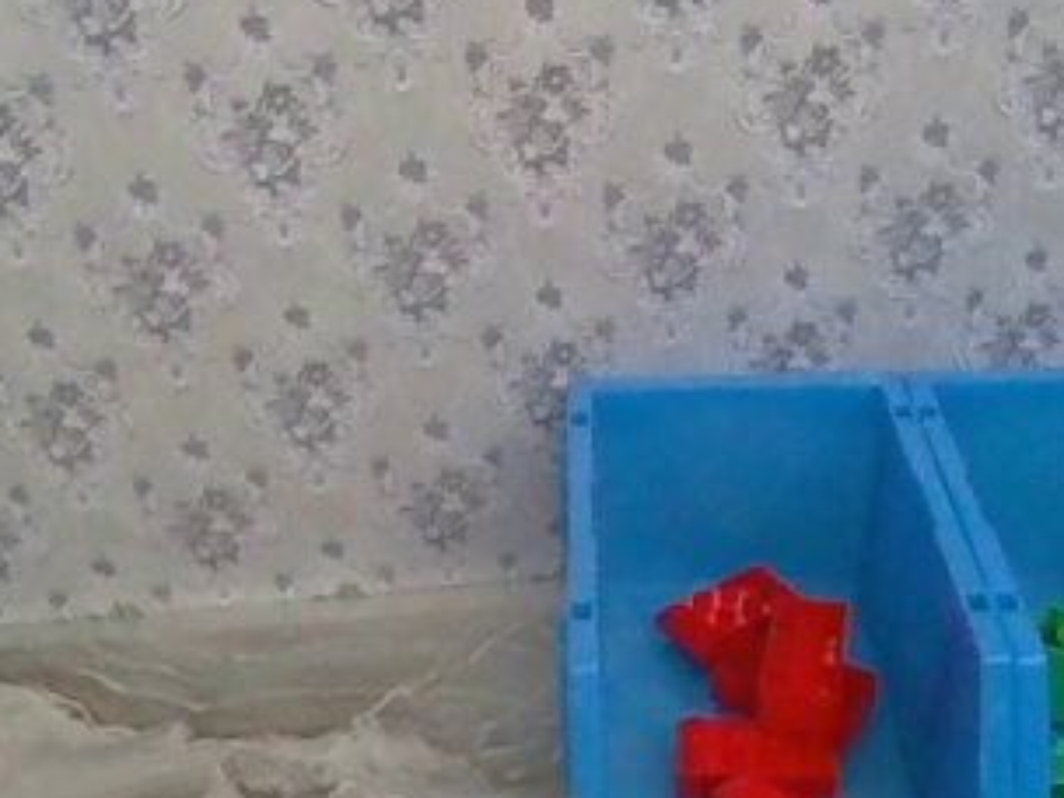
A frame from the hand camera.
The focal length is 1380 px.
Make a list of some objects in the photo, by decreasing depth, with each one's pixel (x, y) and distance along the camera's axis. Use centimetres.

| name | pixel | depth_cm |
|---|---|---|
| red toy brick | [701, 624] | 62.5 |
| red toy brick | [855, 684] | 58.6 |
| red toy brick | [799, 691] | 55.4 |

